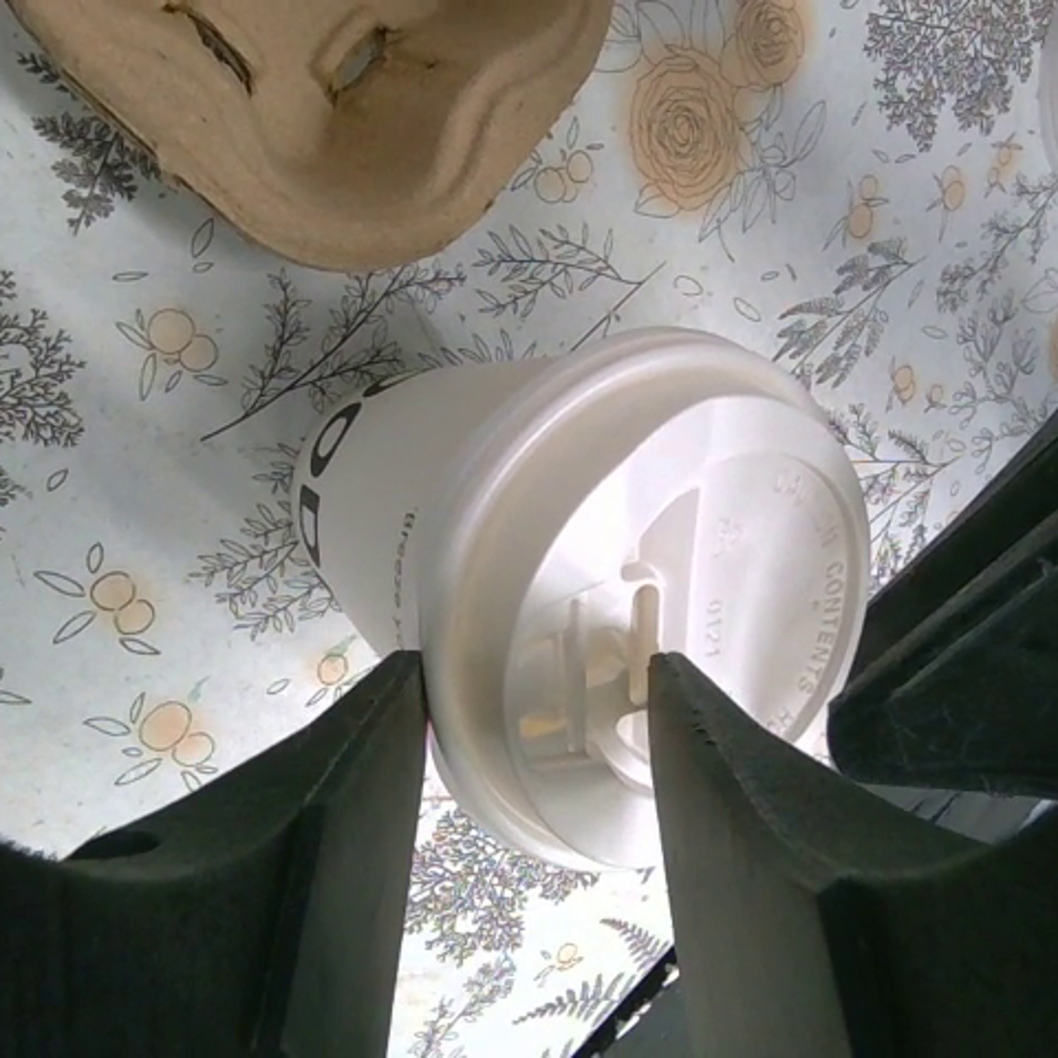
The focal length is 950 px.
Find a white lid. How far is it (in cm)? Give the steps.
Location: (657, 527)
Edge pixels: (439, 764), (824, 417)
Span in the image = √((824 − 439)² + (764 − 417)²) = 518 px
Physical span ≈ 8.0 cm
Distance = focal length × physical span / span in the image = 950 × 8.0 / 518 = 14.7 cm
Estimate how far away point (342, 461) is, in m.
0.199
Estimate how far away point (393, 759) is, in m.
0.113
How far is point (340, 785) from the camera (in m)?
0.089
